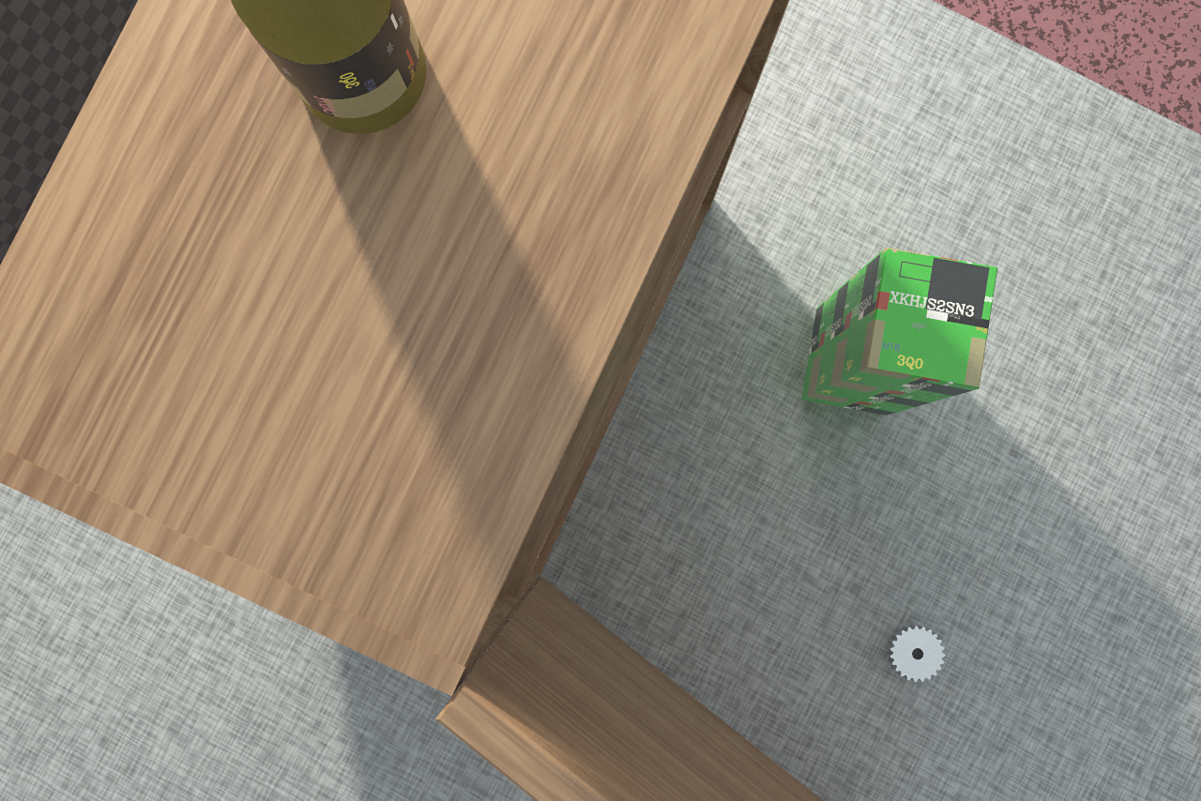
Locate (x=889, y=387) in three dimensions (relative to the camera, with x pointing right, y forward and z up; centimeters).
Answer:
(18.3, 67.3, 0.8)

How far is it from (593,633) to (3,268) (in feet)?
1.473

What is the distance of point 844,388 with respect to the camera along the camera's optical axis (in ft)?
2.339

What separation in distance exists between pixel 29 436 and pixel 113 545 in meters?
0.505

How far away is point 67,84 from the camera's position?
3.816 ft

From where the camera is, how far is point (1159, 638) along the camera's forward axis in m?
0.798

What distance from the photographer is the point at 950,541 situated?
2.641 ft

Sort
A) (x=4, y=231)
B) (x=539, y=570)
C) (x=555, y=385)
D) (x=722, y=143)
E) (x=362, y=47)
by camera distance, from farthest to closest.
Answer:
(x=4, y=231) > (x=539, y=570) > (x=722, y=143) > (x=555, y=385) > (x=362, y=47)

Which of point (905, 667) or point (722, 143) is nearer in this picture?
point (722, 143)

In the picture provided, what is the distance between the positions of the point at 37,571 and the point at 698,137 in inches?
26.62

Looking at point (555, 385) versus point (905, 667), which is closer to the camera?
point (555, 385)

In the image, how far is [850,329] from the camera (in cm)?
67.9

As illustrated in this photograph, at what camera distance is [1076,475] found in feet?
2.656

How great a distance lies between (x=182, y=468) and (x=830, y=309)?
20.45 inches

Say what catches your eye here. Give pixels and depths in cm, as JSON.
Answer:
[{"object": "box", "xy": [901, 334], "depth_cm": 61.6}]

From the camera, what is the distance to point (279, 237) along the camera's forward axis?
35.0 cm

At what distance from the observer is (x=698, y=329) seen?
82.0 cm

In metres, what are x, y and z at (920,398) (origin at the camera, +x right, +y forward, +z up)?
(0.208, 0.692, 0.002)
